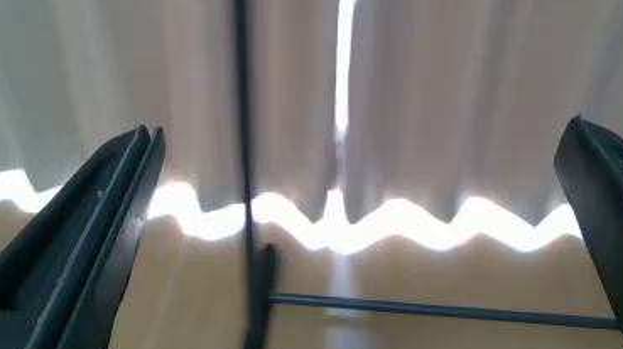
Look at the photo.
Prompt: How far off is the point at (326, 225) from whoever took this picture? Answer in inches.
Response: 43.2 in

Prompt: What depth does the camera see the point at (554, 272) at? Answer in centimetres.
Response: 101.7 cm

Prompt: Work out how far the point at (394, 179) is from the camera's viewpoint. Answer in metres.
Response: 1.045 m

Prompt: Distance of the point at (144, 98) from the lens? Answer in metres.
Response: 1.001 m

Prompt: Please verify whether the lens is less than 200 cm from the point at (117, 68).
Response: yes

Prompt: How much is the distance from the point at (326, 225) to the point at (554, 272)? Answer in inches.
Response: 17.2 in

